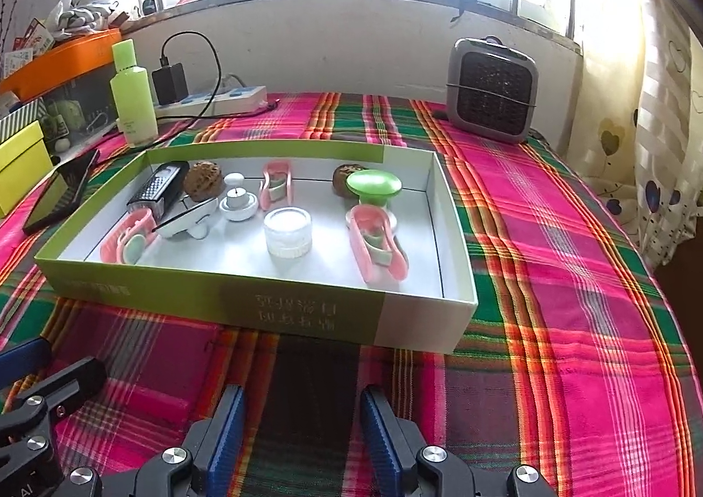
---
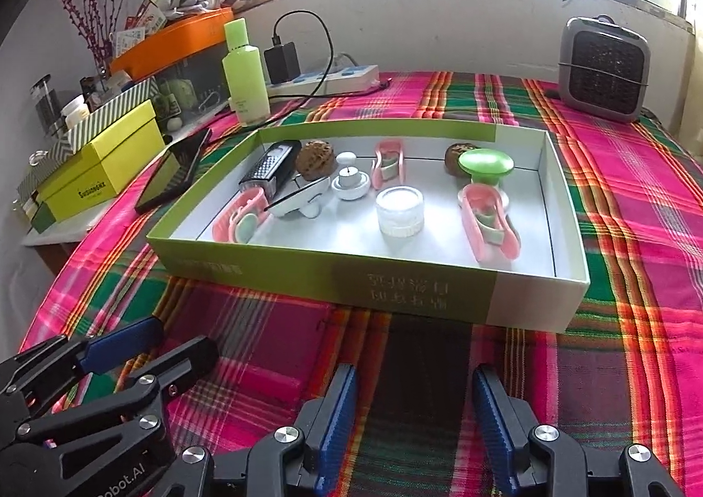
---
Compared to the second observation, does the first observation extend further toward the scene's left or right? Right
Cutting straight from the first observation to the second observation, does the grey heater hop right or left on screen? Right
